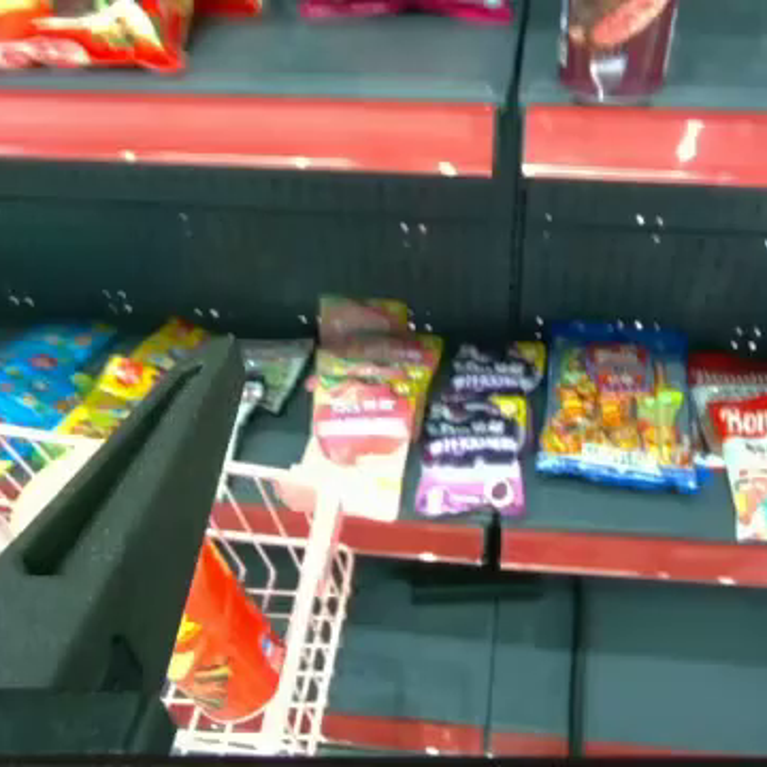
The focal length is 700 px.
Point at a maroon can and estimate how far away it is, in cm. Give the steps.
Pixel: (606, 73)
Endpoints: (561, 52), (667, 52)
Size in pixels = 667 - 561 = 106 px
Actual size: about 6.1 cm
Distance from the camera = focal length * actual size / size in pixels = 700 * 6.1 / 106 = 40.3 cm
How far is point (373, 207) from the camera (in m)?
0.772
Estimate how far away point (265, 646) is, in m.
0.449
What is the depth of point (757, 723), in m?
0.923
